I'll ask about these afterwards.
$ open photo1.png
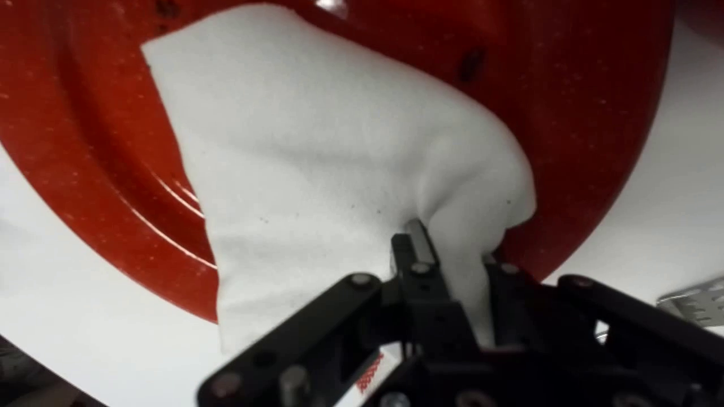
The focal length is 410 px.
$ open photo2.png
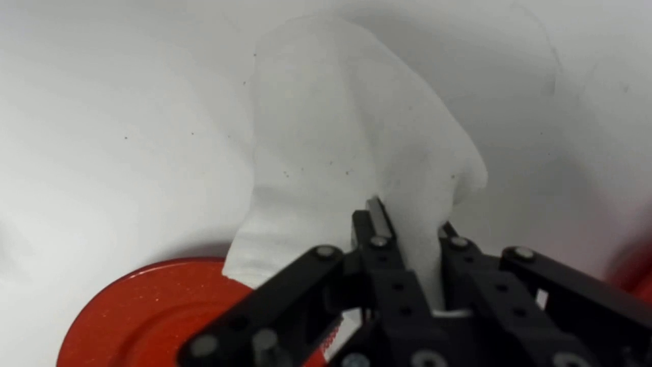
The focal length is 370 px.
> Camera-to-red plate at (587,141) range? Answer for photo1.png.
151 millimeters.
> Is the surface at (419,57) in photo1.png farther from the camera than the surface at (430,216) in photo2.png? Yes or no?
Yes.
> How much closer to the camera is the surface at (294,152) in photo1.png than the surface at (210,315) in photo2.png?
105 millimeters.
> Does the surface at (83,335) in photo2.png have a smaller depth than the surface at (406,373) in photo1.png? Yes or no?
No.
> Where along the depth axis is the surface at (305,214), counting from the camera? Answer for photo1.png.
177 millimeters.
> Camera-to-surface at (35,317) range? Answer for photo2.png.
308 millimeters.
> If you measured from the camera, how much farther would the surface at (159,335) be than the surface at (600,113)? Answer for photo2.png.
52 millimeters.
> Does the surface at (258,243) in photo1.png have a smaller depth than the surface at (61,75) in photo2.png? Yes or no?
Yes.
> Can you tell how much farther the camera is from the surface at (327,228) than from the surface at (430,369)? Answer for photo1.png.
94 millimeters.
